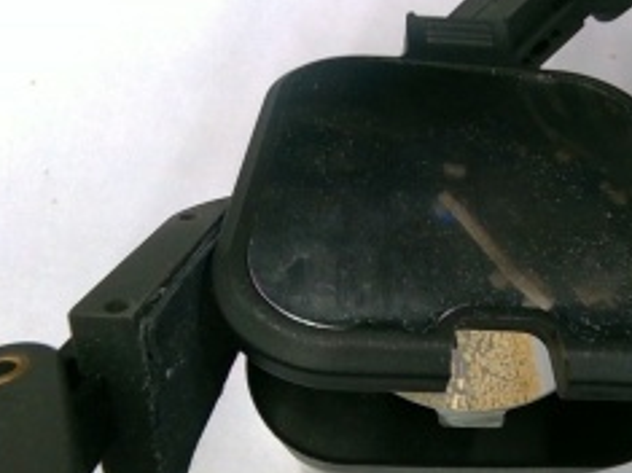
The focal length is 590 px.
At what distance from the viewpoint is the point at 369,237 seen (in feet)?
0.262

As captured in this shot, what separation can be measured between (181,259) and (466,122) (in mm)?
48

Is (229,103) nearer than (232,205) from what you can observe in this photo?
No

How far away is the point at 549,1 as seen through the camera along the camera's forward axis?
142 mm

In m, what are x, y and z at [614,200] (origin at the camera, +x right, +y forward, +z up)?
(0.045, 0.082, 0.005)

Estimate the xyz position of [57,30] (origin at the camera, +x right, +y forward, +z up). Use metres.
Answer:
(-0.101, 0.250, 0.083)

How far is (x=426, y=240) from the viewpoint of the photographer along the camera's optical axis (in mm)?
79

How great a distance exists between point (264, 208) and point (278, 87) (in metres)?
0.026

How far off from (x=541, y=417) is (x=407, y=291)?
29mm

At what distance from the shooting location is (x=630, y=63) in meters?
0.226

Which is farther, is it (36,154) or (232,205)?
(36,154)

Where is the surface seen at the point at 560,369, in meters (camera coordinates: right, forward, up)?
(0.030, 0.069, -0.017)

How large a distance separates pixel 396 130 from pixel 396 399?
0.041 m

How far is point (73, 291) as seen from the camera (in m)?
0.198

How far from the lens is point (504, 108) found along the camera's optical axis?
0.309 ft

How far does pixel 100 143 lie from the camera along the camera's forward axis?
0.734 ft

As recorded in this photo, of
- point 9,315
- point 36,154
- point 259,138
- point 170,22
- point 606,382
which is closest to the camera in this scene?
point 606,382

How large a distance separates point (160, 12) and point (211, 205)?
0.182m

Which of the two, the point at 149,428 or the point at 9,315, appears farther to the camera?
the point at 9,315

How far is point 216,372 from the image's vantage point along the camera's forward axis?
0.091 metres

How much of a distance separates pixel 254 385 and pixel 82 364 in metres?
0.023

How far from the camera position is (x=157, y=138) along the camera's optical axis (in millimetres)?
223

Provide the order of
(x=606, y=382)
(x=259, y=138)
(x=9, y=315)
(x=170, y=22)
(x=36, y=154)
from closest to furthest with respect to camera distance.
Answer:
1. (x=606, y=382)
2. (x=259, y=138)
3. (x=9, y=315)
4. (x=36, y=154)
5. (x=170, y=22)
